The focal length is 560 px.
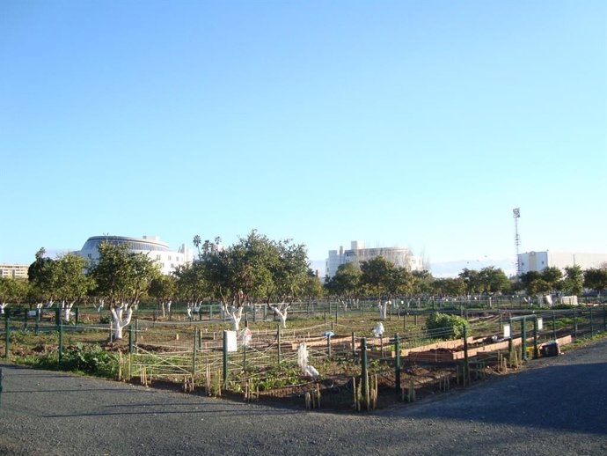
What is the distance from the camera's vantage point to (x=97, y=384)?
13.4 metres

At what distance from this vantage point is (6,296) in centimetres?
5041

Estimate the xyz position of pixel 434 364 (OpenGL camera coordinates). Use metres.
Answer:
(3.68, -3.86, -15.88)

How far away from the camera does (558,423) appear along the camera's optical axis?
9398mm

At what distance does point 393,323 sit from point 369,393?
25.9m

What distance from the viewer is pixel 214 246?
34.4 metres

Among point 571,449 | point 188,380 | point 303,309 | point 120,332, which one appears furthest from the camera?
point 303,309

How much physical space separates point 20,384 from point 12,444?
18.4 ft

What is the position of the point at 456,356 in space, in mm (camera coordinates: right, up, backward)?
(4619, -3874, -17047)

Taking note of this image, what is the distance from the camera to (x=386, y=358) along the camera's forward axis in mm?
14383

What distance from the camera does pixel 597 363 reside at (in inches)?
645

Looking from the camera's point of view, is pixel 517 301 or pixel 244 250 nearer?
pixel 244 250

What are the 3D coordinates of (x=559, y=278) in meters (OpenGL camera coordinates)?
(29.12, -5.76, -64.19)

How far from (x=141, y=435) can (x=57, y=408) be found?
2770mm

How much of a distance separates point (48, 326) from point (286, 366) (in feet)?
63.5

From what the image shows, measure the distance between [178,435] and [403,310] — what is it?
49.5 metres

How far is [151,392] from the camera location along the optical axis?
1242 cm

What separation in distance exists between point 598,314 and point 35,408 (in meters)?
36.1

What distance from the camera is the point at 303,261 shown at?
119 ft

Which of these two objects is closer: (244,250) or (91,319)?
(244,250)

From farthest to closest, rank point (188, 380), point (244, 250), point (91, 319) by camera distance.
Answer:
point (91, 319)
point (244, 250)
point (188, 380)

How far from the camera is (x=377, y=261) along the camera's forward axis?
49875 millimetres

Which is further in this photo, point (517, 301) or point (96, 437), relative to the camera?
point (517, 301)
